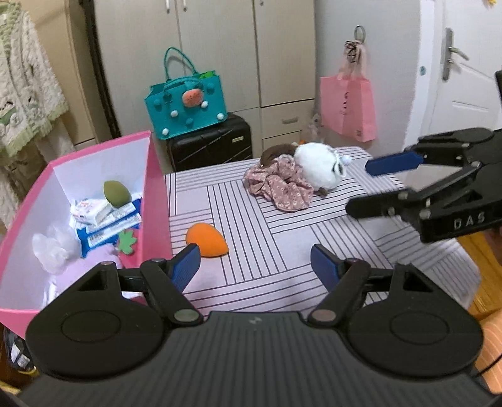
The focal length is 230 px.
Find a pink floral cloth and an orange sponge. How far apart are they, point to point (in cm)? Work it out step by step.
Pink floral cloth: at (281, 182), depth ≈ 33.2 cm
Orange sponge: at (210, 240), depth ≈ 26.4 cm
Offset across the image ≈ 11.4 cm
Depth offset = 33.2 - 26.4 = 6.8 cm
Straight-line distance = √(offset across the image² + depth offset²) = √(11.4² + 6.8²) = 13.3 cm
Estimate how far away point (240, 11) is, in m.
0.819
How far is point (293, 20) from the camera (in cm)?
92.2
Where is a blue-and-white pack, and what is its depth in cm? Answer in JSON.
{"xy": [124, 218], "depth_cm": 31.0}
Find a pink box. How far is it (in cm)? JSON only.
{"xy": [128, 160], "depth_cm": 34.1}
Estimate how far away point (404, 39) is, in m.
0.556
